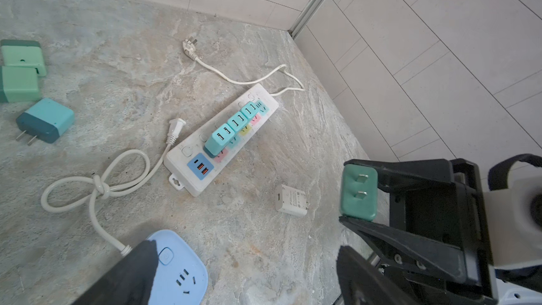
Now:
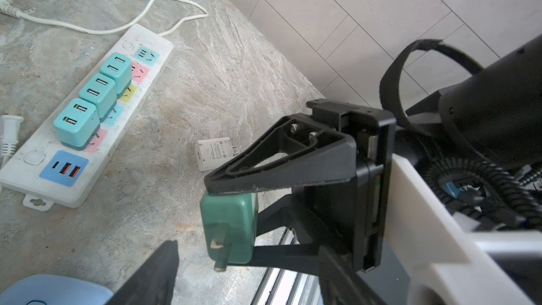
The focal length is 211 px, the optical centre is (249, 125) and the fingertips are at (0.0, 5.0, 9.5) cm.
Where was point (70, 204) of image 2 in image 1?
[194, 193]
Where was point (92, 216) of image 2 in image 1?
[200, 208]
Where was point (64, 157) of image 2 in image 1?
[201, 158]
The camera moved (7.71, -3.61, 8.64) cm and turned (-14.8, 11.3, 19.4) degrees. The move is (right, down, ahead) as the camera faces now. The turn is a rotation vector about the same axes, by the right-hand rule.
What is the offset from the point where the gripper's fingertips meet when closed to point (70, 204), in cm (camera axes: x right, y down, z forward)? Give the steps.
In image 1: (194, 193)
Lens distortion: small
Corrected for the turn = (194, 193) rotated by (14.8, -11.3, -19.4) degrees = (170, 161)
Disparity in x = 170 - 70 = 100 px
Pixels from centre = 170 - 249 = -79 px
Depth = (focal length · move right - pixels from centre · move ahead) / disparity = (211 · 7.71 - (-79) · 8.64) / 100 = (1626.81 - (-682.56)) / 100 = 2309.37 / 100 = 23.1 cm
Right of the camera ≈ -19.5 cm
Down from the camera ≈ 8.0 cm
From the fingertips = (right, down, depth) - fingertips = (-19.5, 8.0, 23.1) - (0.0, 5.0, 9.5) = (-19.5, 3.0, 13.6) cm
Between the fingers? no
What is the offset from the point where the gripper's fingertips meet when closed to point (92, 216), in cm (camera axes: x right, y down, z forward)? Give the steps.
In image 1: (200, 208)
Lens distortion: small
Corrected for the turn = (200, 208) rotated by (14.8, -11.3, -19.4) degrees = (181, 171)
Disparity in x = 181 - 92 = 89 px
Pixels from centre = 181 - 249 = -68 px
Depth = (focal length · move right - pixels from centre · move ahead) / disparity = (211 · 7.71 - (-68) · 8.64) / 89 = (1626.81 - (-587.52)) / 89 = 2214.33 / 89 = 24.9 cm
Right of the camera ≈ -18.5 cm
Down from the camera ≈ 9.9 cm
From the fingertips = (right, down, depth) - fingertips = (-18.5, 9.9, 24.9) - (0.0, 5.0, 9.5) = (-18.5, 4.9, 15.4) cm
Between the fingers? no
